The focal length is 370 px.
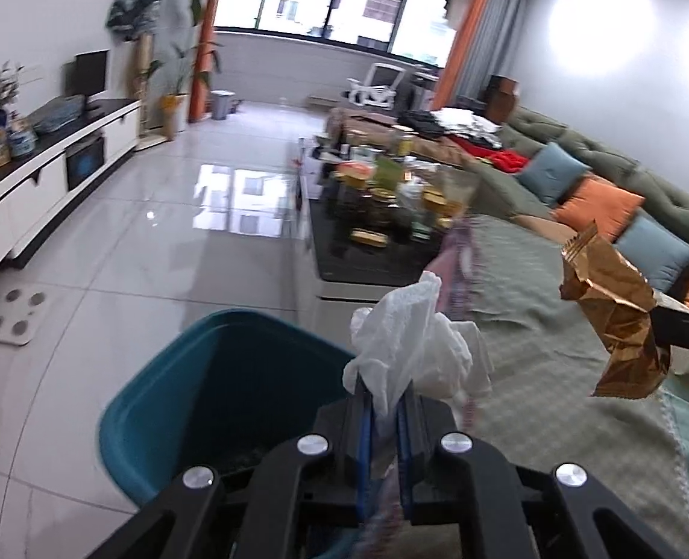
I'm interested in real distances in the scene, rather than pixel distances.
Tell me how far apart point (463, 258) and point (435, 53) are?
4.749 m

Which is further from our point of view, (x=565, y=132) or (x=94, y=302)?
(x=565, y=132)

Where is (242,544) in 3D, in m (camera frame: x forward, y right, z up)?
(0.050, -0.019, -0.045)

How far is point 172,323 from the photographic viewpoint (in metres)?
1.118

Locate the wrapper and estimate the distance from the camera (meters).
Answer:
(620, 323), 0.136 meters

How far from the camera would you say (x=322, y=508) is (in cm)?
6.5

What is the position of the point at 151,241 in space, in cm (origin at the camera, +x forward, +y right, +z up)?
(145.2, -84.1, 16.2)

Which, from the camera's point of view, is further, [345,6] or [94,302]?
[345,6]

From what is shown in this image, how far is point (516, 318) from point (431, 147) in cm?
216.8

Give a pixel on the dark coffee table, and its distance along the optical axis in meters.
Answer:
(379, 245), 0.990 meters

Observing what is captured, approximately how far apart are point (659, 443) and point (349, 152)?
1.474 metres

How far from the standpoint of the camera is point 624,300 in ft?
0.442

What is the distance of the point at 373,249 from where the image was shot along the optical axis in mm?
983

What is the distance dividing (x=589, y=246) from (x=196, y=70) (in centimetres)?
338.3

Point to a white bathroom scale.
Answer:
(14, 314)

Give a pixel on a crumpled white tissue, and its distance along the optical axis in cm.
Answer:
[415, 342], 11.2 cm

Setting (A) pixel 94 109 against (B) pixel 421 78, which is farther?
(B) pixel 421 78

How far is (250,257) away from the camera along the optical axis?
1519mm

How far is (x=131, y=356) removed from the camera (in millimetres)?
958

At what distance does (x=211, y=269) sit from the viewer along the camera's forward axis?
139.5cm

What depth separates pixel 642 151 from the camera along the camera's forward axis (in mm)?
1659
